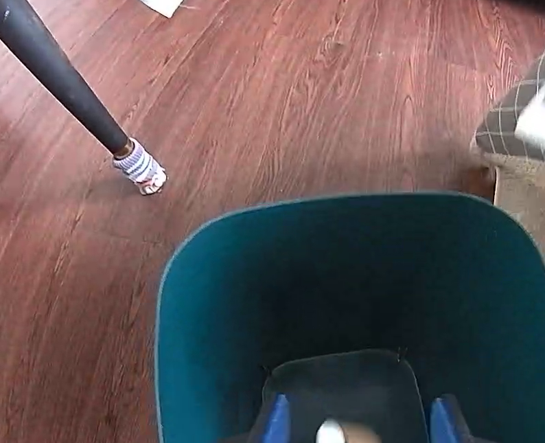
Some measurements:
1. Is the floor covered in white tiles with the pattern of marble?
No, it's reddish-brown with a wood grain.
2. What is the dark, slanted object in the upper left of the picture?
It is a dark furniture leg with a small striped sock-like cover on its foot.
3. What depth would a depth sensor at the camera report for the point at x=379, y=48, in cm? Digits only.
77.3
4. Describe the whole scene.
The camera looks down into a dark teal bin standing on a reddish-brown wood-look floor. A dark furniture leg with a striped cover on its foot is at the upper left, and beige and checkered fabric shows at the right edge. Blurry blue-tipped gripper fingers and something pale between them are at the bottom.
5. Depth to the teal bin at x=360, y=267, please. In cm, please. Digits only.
31.1
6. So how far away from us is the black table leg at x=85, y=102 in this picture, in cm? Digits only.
45.2
